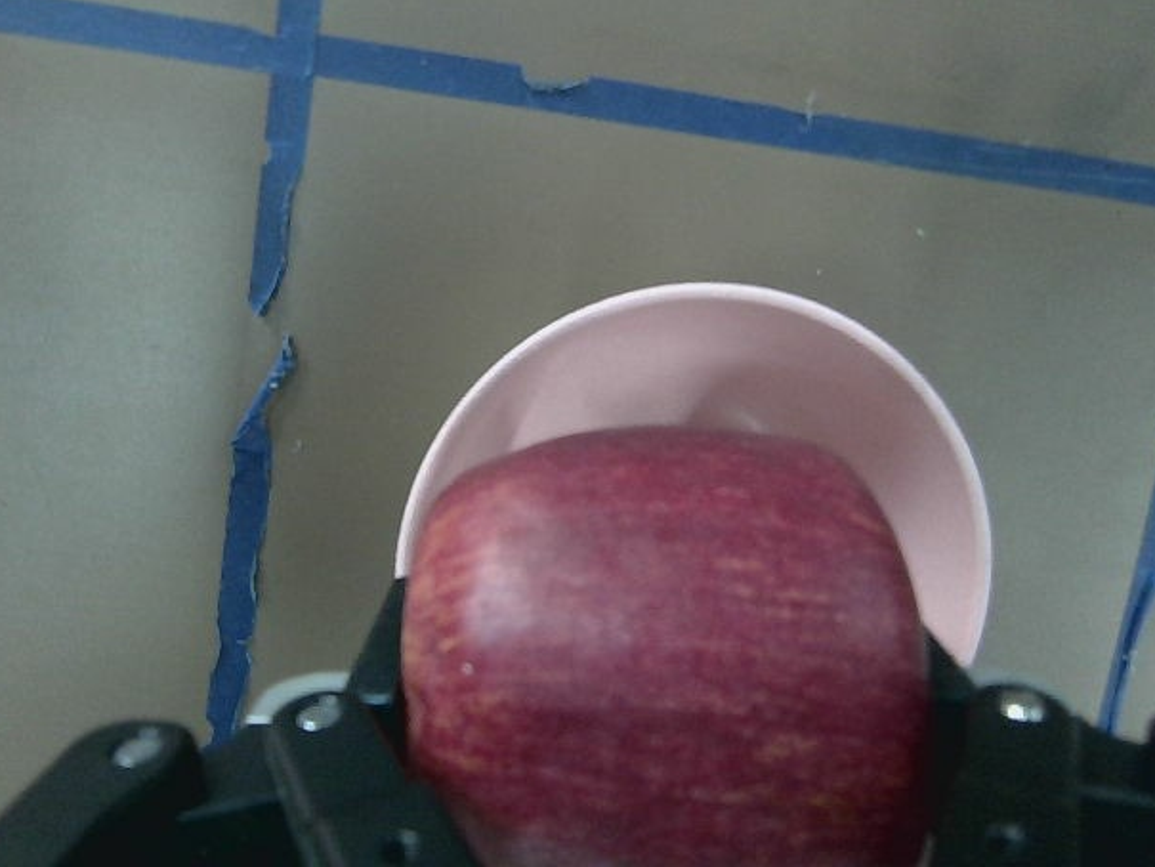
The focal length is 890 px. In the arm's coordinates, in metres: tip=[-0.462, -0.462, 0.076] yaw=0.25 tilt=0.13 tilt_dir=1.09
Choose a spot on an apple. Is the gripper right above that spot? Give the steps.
Apple: pixel (665, 646)
Spot straight below the gripper: (637, 622)
Gap right in the image ≈ -0.002 m
Gap up in the image ≈ 0.012 m (measured in the arm's xy plane; from this camera angle, the point appears below the landing spot)
Image right, in the arm's axes = (cos(yaw), sin(yaw)) = (cos(0.25), sin(0.25)) = (0.969, 0.247)
Image up, in the arm's axes = (-sin(yaw), cos(yaw)) = (-0.247, 0.969)
Move = gap right × image right + gap up × image up = -0.002 × (0.969, 0.247) + 0.012 × (-0.247, 0.969) = (-0.005, 0.011) m
Goal = tip + move = (-0.462, -0.462) + (-0.005, 0.011) = (-0.467, -0.451) m
Distance to move = √((-0.005)² + 0.011²) = 0.012 m
Lined up (within 0.02 m)? 0.012 < 0.02, so yes
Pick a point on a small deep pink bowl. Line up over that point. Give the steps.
Small deep pink bowl: pixel (703, 352)
Spot straight below the gripper: (637, 622)
Gap right in the image ≈ 0.025 m
Gap up in the image ≈ 0.045 m
Image right, in the arm's axes = (cos(yaw), sin(yaw)) = (cos(0.25), sin(0.25)) = (0.969, 0.247)
Image up, in the arm's axes = (-sin(yaw), cos(yaw)) = (-0.247, 0.969)
Move = gap right × image right + gap up × image up = 0.025 × (0.969, 0.247) + 0.045 × (-0.247, 0.969) = (0.013, 0.050) m
Goal = tip + move = (-0.462, -0.462) + (0.013, 0.050) = (-0.449, -0.412) m
Distance to move = √(0.013² + 0.050²) = 0.052 m
Lined up to begin with (within 0.02 m)? 0.052 ≥ 0.02, so no
